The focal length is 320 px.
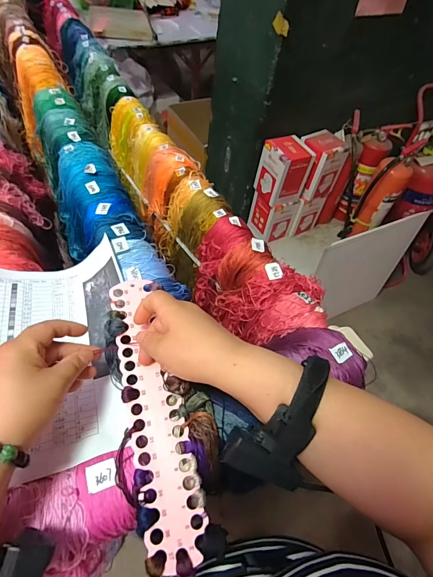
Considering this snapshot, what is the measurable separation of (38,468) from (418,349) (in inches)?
71.86

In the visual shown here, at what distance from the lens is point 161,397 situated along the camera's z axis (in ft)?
1.143

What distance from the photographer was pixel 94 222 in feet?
1.702

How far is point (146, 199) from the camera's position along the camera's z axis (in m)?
0.860

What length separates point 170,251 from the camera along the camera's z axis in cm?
81.8

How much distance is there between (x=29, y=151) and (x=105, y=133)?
0.241 metres

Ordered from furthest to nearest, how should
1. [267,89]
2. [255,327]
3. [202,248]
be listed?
[267,89]
[202,248]
[255,327]

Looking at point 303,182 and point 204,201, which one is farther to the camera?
point 303,182

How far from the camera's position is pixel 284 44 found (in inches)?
40.14

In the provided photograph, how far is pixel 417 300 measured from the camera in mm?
1797

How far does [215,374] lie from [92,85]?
3.800 ft

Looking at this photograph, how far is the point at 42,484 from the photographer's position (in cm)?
30.3

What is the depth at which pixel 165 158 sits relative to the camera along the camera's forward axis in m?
0.753

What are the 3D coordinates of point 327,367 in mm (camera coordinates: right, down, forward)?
(97, 68, 283)

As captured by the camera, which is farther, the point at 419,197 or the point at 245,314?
the point at 419,197

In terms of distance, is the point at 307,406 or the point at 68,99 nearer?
the point at 307,406

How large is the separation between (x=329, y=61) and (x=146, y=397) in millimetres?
1294

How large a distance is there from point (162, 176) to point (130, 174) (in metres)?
0.248

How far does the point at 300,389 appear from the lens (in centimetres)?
26.9

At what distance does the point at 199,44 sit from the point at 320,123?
1650 mm

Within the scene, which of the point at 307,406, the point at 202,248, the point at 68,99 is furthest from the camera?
the point at 68,99

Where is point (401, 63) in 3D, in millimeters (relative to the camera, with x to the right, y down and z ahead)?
(741, -899, 1294)

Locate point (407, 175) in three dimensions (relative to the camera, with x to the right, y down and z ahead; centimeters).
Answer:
(76.5, -45.2, 130.3)
